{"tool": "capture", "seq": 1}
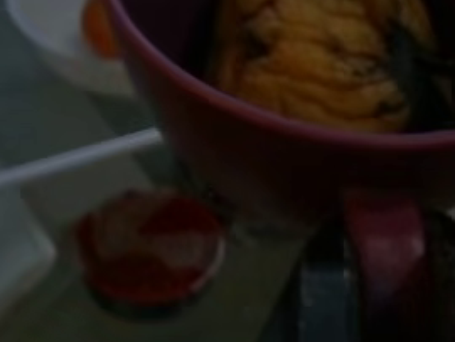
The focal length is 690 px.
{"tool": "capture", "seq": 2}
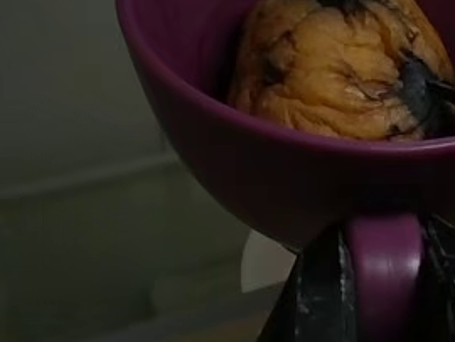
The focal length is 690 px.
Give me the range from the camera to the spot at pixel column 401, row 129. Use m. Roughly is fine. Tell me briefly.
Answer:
Roughly 0.14 m.
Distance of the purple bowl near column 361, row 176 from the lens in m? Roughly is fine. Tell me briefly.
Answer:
I'd estimate 0.10 m.
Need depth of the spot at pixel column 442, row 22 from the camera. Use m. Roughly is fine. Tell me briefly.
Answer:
About 0.17 m.
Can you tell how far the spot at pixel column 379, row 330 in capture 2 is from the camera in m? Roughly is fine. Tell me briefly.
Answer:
Around 0.09 m.
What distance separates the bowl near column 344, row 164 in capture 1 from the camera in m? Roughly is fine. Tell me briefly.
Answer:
It's roughly 0.10 m from the lens.
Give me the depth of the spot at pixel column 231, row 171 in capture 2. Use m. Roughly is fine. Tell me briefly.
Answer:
I'd say 0.12 m.
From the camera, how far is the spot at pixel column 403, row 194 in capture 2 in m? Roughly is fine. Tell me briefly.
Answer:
Roughly 0.11 m from the viewpoint.
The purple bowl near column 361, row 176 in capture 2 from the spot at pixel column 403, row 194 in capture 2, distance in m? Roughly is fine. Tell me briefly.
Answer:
Around 0.01 m.
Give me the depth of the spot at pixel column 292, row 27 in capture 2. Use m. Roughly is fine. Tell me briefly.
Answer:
I'd estimate 0.15 m.
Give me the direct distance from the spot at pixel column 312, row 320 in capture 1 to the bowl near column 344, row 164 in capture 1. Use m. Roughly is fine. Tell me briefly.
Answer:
About 0.03 m.
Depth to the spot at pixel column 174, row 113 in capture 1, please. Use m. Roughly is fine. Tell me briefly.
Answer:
0.11 m or so.
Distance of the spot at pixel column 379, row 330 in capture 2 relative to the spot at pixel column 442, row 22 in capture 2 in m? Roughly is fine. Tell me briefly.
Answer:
Estimated: 0.11 m.
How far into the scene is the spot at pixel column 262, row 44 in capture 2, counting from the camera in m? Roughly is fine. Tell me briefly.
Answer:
It's roughly 0.15 m from the lens.
